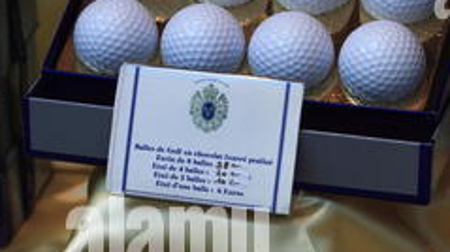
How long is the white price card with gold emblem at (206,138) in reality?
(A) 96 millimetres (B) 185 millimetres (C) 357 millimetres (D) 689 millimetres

A

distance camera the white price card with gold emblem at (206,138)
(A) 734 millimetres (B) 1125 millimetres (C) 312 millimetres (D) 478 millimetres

B

